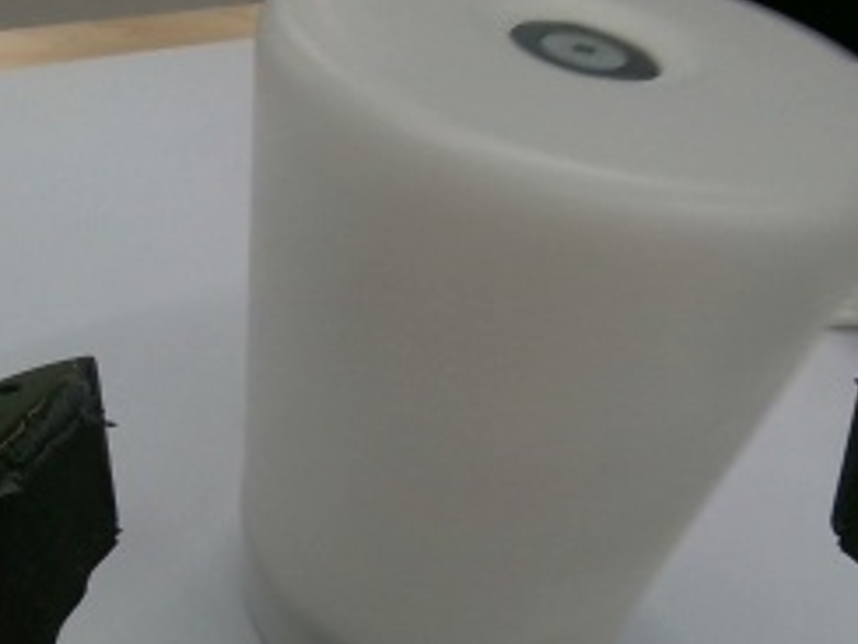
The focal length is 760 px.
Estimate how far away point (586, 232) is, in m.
0.071
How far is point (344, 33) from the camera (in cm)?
8.4
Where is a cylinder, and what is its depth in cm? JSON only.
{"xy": [583, 169], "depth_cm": 7.0}
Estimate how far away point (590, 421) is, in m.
0.087
